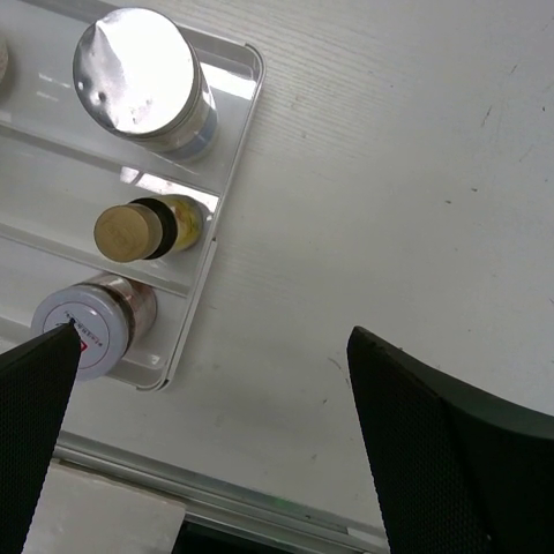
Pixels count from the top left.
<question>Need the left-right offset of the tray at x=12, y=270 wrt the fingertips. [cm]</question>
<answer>18.2 cm left</answer>
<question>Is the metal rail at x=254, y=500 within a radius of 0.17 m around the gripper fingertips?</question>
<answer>No</answer>
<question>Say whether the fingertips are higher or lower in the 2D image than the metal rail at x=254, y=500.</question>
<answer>Higher</answer>
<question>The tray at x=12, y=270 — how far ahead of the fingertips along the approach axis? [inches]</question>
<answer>Around 6.6 in</answer>
